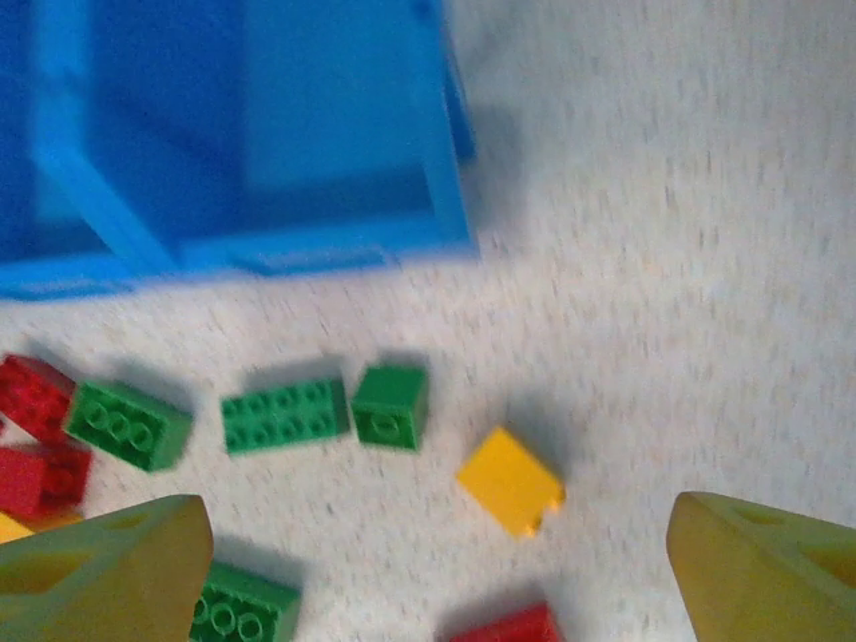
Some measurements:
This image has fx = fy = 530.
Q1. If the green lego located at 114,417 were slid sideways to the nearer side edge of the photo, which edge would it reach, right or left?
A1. left

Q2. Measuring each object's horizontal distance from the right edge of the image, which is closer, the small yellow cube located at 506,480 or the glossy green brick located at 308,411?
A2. the small yellow cube

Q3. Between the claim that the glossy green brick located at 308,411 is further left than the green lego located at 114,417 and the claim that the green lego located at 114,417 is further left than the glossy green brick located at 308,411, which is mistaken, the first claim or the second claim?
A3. the first claim

